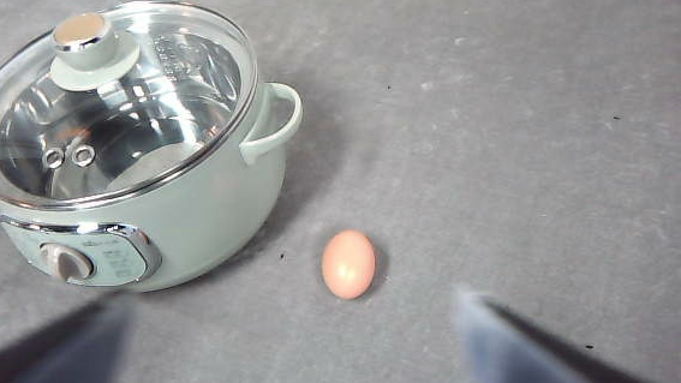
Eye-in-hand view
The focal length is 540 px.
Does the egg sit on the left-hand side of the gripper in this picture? no
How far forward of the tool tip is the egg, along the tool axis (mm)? 257mm
